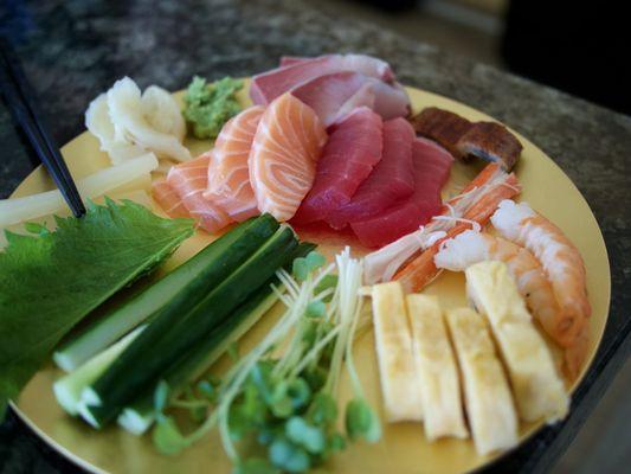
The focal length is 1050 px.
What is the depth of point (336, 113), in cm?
54.2
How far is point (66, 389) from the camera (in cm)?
40.5
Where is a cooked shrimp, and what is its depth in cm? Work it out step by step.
Position in the image: (554, 268)
Endpoints: (509, 199), (584, 357)
Apparent size = √((584 - 509)² + (357 - 199)²) = 175 px
True size ≈ 7.6 cm
Depth = focal length · true size / apparent size = 1050 · 7.6 / 175 = 45.6 cm
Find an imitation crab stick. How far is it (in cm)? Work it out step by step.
Position in the image: (467, 222)
Endpoints: (404, 288), (510, 173)
Apparent size = √((510 - 404)² + (288 - 173)²) = 156 px
True size ≈ 7.4 cm
Depth = focal length · true size / apparent size = 1050 · 7.4 / 156 = 49.8 cm
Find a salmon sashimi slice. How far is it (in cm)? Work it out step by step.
Position in the image: (285, 155)
Endpoints: (275, 217), (295, 97)
Apparent size = √((295 - 275)² + (217 - 97)²) = 122 px
True size ≈ 5.8 cm
Depth = focal length · true size / apparent size = 1050 · 5.8 / 122 = 49.9 cm
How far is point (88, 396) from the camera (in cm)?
39.9
